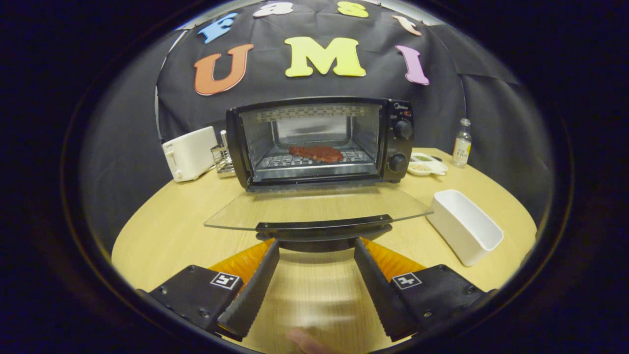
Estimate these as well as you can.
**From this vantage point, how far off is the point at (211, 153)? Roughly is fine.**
50 cm

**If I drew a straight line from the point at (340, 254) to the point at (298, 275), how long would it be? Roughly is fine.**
6 cm

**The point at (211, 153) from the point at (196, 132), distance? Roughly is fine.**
12 cm

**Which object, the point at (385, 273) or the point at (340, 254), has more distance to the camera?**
the point at (340, 254)

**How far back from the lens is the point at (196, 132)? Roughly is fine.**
40 cm

